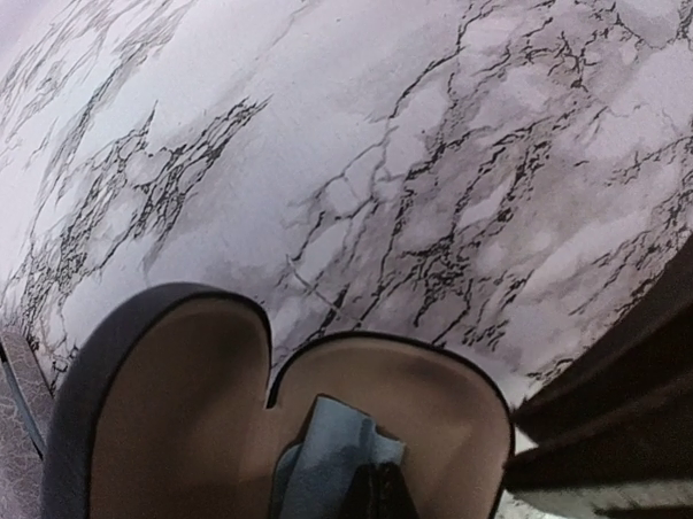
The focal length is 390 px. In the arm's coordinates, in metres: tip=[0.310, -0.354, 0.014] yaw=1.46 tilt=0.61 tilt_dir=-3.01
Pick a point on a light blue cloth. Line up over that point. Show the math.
Light blue cloth: pixel (315, 472)
Where the gripper would land: (382, 474)
Error right in the image ≈ -0.014 m
Error up in the image ≈ 0.006 m
Image right, in the arm's axes = (cos(yaw), sin(yaw)) = (cos(1.46), sin(1.46)) = (0.111, 0.994)
Image up, in the arm's axes = (-sin(yaw), cos(yaw)) = (-0.994, 0.111)
Move = error right · image right + error up · image up = -0.014 · (0.111, 0.994) + 0.006 · (-0.994, 0.111) = (-0.008, -0.013) m
Goal = tip + move = (0.310, -0.354) + (-0.008, -0.013) = (0.302, -0.367) m
Distance to move = √((-0.008)² + (-0.013)²) = 0.015 m
Lined up before moving (within 0.02 m)? 0.015 < 0.02, so yes
